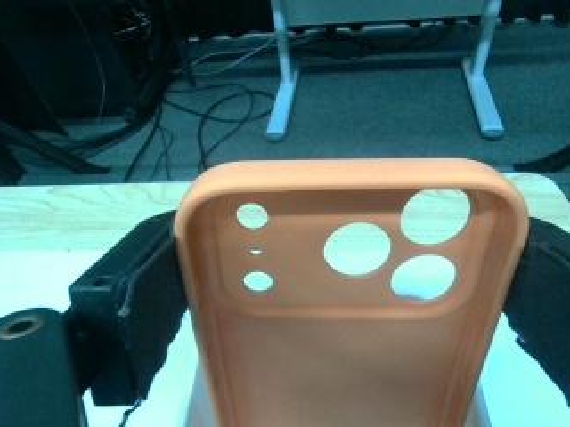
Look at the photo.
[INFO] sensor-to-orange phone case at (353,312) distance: 9.7 cm
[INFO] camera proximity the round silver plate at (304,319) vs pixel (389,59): Not visible
